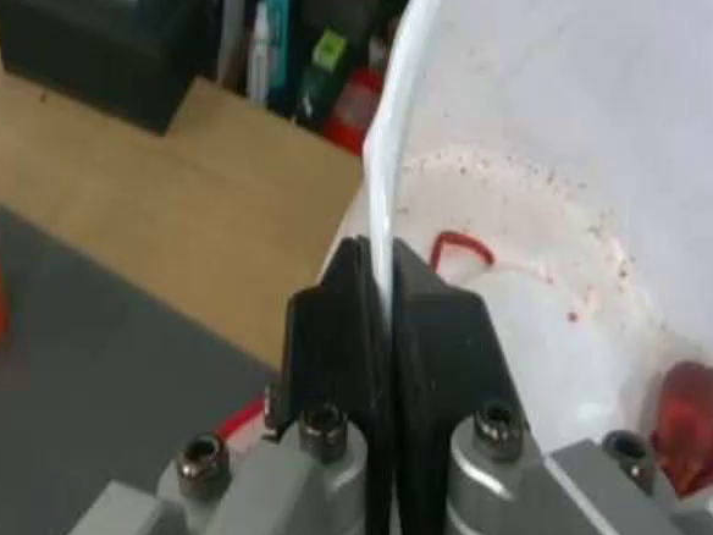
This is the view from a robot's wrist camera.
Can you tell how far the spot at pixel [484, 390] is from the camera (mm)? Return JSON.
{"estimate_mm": 97}
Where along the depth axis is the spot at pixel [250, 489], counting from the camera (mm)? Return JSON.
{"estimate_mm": 75}
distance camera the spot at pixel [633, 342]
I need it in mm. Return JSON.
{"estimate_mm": 229}
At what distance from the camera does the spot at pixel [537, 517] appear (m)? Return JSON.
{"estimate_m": 0.079}
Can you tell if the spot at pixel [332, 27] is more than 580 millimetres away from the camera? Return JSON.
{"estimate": true}
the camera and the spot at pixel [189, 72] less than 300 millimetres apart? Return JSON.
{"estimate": false}
